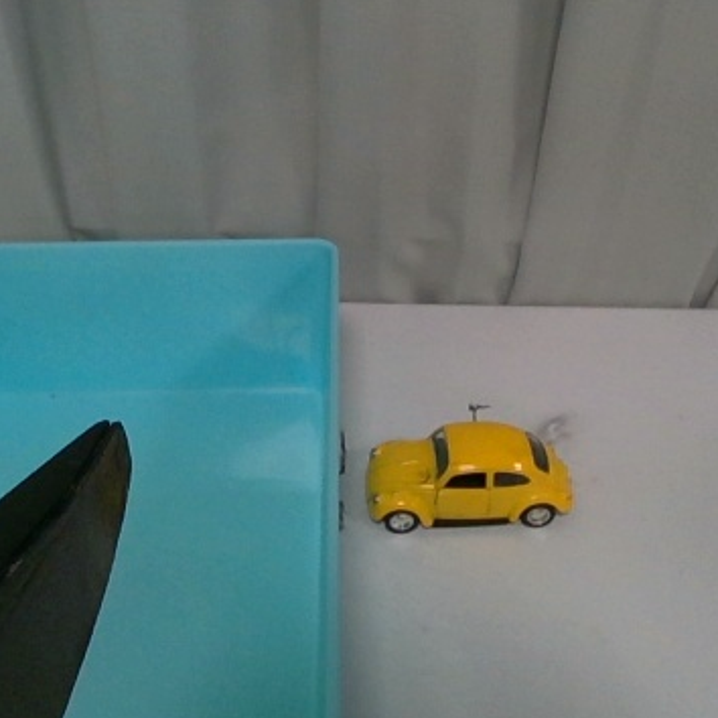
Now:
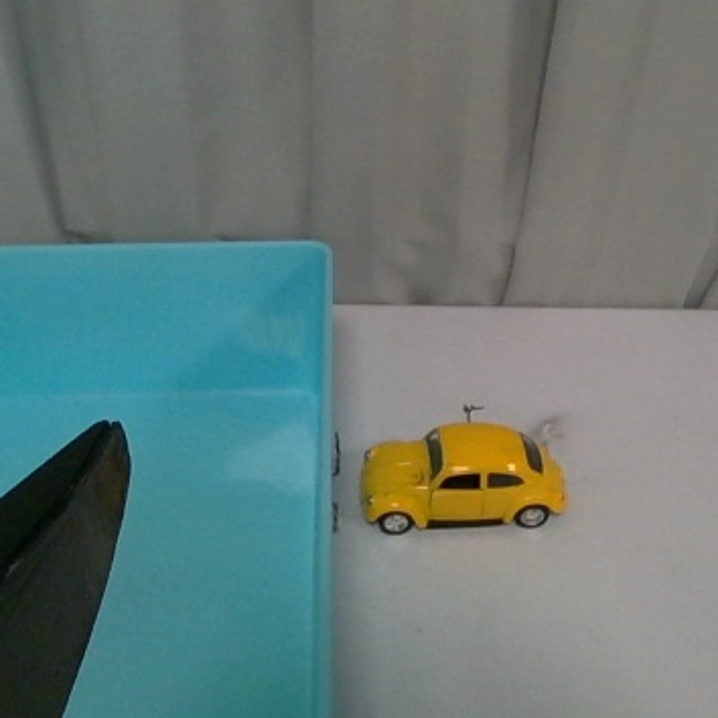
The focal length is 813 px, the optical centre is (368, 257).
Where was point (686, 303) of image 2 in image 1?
[692, 302]
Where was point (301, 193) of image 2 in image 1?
[306, 191]
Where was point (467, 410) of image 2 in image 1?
[473, 409]
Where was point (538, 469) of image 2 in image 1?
[544, 468]
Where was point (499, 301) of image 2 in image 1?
[505, 300]
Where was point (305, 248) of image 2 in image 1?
[311, 246]
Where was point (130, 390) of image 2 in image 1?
[136, 388]
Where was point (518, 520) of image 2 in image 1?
[524, 519]
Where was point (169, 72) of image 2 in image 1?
[176, 69]
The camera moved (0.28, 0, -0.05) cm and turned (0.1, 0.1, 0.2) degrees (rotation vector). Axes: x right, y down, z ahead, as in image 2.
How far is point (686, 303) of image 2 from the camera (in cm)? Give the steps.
In image 1: (692, 302)
Lens distortion: small
Without the rotation = (692, 302) rotated by (-0.1, -0.1, -0.2) degrees = (691, 302)
Shift in x = 691 - 686 = 5 px, too small to triangulate
Depth by eye ~ 58.3 cm
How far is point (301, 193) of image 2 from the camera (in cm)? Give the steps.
In image 1: (306, 191)
Lens distortion: small
Without the rotation = (306, 191) rotated by (-0.1, -0.1, -0.2) degrees = (304, 193)
Shift in x = 304 - 301 = 3 px, too small to triangulate
Depth by eye ~ 52.4 cm
